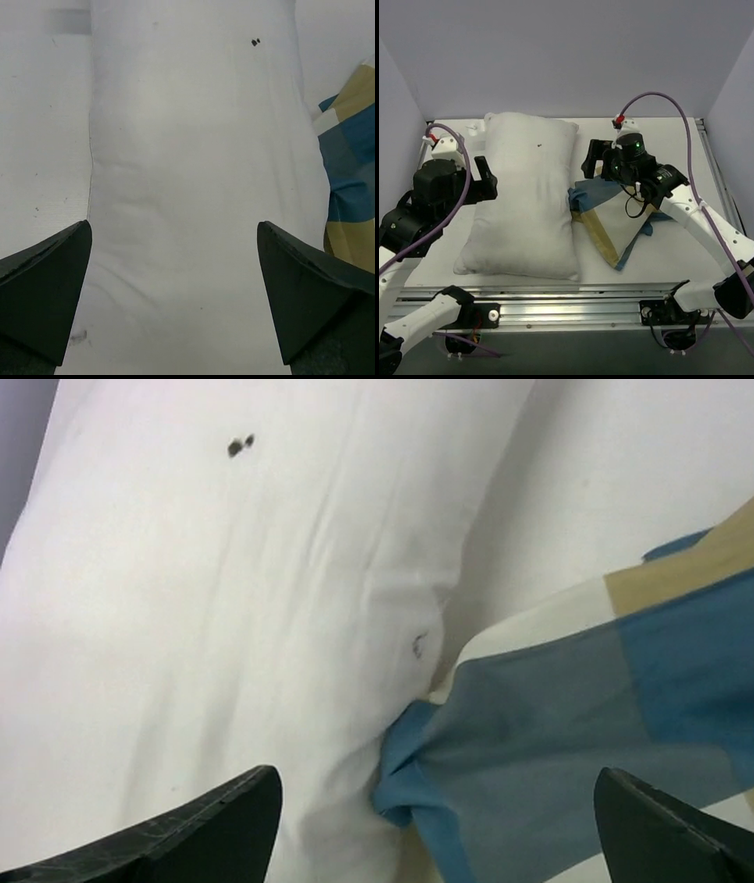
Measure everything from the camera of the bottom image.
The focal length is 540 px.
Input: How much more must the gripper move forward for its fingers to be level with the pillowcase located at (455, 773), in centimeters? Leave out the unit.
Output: 8
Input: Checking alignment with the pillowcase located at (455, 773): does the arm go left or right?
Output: right
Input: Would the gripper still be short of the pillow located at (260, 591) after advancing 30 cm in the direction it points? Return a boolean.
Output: False
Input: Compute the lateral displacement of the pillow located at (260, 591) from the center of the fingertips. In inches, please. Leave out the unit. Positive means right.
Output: -3
